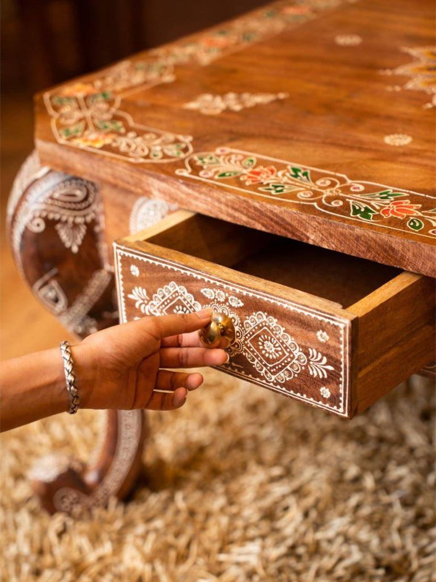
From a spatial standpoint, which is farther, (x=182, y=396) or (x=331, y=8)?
(x=331, y=8)

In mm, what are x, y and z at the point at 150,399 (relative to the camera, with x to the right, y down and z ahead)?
(-71, 113, 836)

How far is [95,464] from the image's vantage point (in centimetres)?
131

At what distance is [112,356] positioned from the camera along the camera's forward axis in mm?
745

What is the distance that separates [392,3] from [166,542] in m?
1.05

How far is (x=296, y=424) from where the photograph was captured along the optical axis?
1.47 meters

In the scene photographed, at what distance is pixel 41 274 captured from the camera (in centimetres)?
109

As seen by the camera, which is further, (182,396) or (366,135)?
(366,135)

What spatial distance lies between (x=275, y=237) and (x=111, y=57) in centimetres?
226

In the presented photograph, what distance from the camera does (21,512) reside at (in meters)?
1.31

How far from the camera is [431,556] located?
46.0 inches

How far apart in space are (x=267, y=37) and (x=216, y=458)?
0.74 meters

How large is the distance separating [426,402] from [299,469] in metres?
0.32

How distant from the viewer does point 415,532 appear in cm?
121

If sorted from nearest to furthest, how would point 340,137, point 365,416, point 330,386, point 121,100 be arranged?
point 330,386 < point 340,137 < point 121,100 < point 365,416

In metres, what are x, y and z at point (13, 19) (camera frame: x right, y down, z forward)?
(-0.86, -1.15, 3.38)

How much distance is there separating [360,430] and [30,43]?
6.33ft

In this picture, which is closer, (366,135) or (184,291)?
(184,291)

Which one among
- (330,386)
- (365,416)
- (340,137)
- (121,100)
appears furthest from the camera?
(365,416)

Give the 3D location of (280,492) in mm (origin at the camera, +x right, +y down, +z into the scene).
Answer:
(101, 327, 1302)

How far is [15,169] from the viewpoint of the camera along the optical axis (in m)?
2.59

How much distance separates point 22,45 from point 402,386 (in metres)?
2.00

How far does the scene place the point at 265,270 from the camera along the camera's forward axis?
3.07ft
